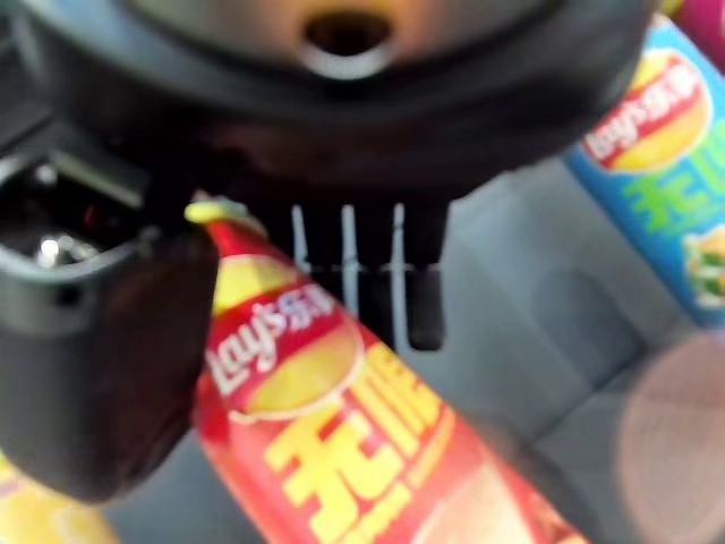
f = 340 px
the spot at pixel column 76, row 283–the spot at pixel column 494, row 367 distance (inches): 10
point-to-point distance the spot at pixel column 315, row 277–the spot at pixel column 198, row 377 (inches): 2
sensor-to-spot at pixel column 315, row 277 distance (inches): 5
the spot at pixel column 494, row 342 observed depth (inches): 10
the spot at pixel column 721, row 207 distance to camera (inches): 5
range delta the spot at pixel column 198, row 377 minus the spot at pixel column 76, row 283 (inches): 1
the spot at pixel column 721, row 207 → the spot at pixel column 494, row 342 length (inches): 6
